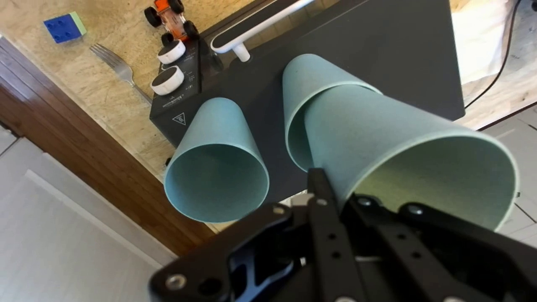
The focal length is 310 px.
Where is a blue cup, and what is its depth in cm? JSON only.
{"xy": [217, 173], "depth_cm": 33.3}
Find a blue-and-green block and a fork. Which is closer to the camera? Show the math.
Blue-and-green block: pixel (66, 27), depth ≈ 44.1 cm
Fork: pixel (105, 53), depth ≈ 49.7 cm
Compare the depths: 44.1 < 49.7
Answer: blue-and-green block
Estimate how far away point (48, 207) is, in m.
1.485
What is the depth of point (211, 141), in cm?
23.8
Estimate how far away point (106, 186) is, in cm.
177.4
